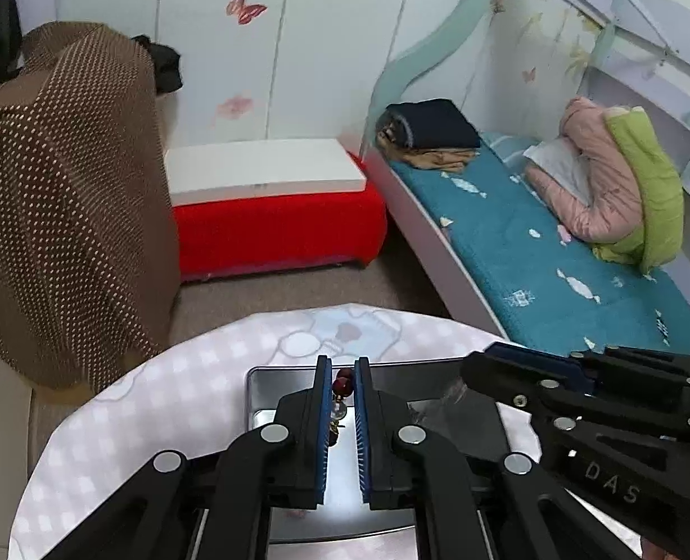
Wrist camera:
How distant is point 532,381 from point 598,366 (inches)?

roughly 1.7 in

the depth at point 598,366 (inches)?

roughly 5.0 in

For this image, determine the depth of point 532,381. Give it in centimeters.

roughly 12.2 cm

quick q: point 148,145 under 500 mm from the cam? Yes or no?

no

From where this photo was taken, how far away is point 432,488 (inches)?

roughly 2.4 in

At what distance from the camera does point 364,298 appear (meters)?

roughly 1.227 m

